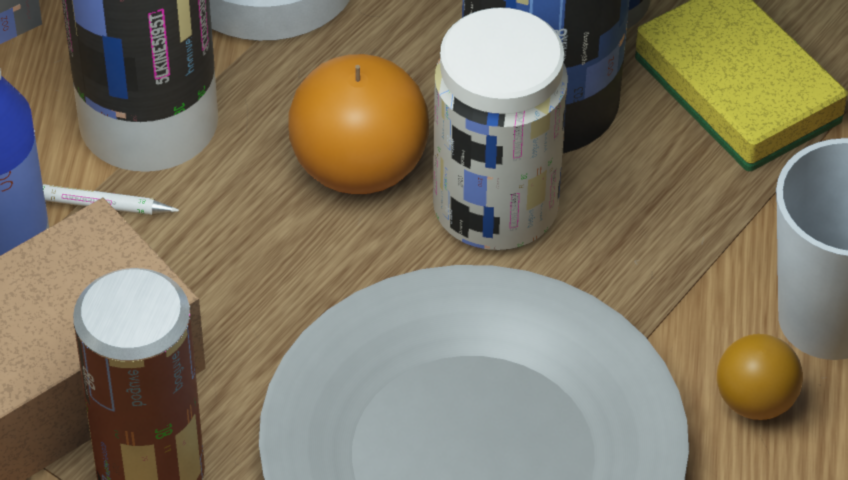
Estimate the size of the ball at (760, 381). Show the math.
Physical span: about 4.2 cm
Endpoints: (760, 334), (760, 419)
Apparent span = 419 - 334 = 85 px
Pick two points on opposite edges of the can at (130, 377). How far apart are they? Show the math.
Physical span: about 5.2 cm
Endpoints: (82, 382), (195, 371)
Apparent span = sqrt((195 - 82)^2 + (382 - 371)^2) = 114 px
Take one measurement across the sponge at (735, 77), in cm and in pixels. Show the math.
Physical span: about 7.0 cm
Endpoints: (695, 118), (783, 31)
Apparent span = sqrt((783 - 695)^2 + (118 - 31)^2) = 124 px
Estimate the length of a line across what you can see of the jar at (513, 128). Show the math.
Physical span: about 6.5 cm
Endpoints: (434, 127), (563, 130)
Apparent span = sqrt((563 - 434)^2 + (130 - 127)^2) = 129 px
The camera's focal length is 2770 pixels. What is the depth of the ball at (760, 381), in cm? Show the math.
Distance from the camera = focal length * physical span / apparent span = 2770 * 4.2 / 85 = 136.9 cm
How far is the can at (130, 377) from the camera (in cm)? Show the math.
Distance from the camera = focal length * physical span / apparent span = 2770 * 5.2 / 114 = 126.4 cm
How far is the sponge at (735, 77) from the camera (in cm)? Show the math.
Distance from the camera = focal length * physical span / apparent span = 2770 * 7.0 / 124 = 156.4 cm
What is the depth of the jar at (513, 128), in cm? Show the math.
Distance from the camera = focal length * physical span / apparent span = 2770 * 6.5 / 129 = 139.6 cm
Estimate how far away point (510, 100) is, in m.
1.360
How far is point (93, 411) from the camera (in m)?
1.293
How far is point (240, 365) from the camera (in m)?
1.405
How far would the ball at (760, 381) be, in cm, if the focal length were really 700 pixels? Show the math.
Distance from the camera = focal length * physical span / apparent span = 700 * 4.2 / 85 = 34.6 cm
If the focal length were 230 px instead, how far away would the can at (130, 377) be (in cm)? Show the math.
Distance from the camera = focal length * physical span / apparent span = 230 * 5.2 / 114 = 10.5 cm
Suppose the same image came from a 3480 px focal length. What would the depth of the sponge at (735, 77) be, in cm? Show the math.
Distance from the camera = focal length * physical span / apparent span = 3480 * 7.0 / 124 = 196.5 cm
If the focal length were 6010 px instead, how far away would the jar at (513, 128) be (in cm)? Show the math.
Distance from the camera = focal length * physical span / apparent span = 6010 * 6.5 / 129 = 302.8 cm
